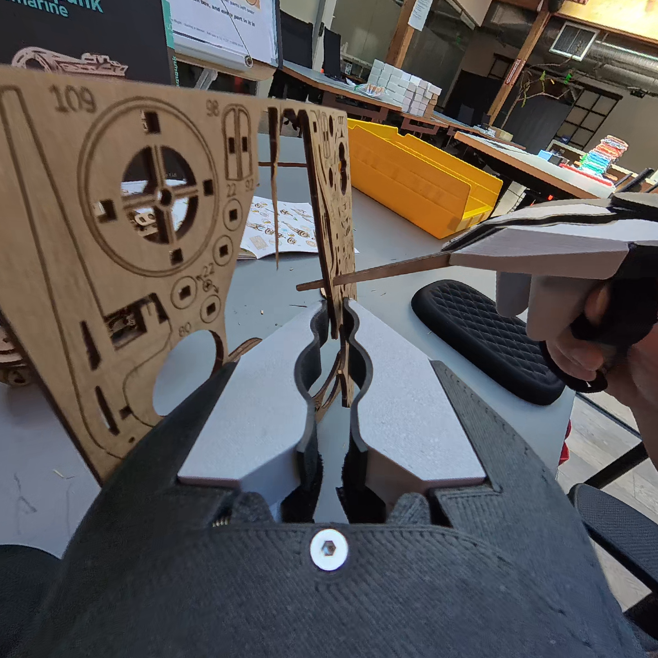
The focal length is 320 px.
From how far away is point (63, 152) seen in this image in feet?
0.15

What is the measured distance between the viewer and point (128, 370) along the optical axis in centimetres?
6.6

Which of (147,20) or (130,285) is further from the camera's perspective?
(147,20)

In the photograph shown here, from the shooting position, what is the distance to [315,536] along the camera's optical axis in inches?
2.05

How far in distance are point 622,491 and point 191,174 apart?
182.7cm

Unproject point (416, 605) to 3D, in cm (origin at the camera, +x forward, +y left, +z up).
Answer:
(4.4, -1.2, -3.9)

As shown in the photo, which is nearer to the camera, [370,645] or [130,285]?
[370,645]

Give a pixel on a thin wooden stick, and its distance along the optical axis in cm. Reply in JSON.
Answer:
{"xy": [390, 273], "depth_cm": 14.7}

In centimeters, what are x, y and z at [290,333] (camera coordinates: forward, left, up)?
(10.9, 1.3, -0.1)

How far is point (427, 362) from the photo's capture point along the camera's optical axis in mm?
94

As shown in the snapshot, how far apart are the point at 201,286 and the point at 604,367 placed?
0.785 ft

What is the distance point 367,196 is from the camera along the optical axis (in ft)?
2.06

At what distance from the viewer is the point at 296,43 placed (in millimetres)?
2643

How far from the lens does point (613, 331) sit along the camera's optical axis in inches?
5.68

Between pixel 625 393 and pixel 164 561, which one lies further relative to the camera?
pixel 625 393

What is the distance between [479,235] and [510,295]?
56mm

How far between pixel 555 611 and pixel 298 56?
3552 millimetres

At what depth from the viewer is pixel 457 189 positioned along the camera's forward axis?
1.664ft
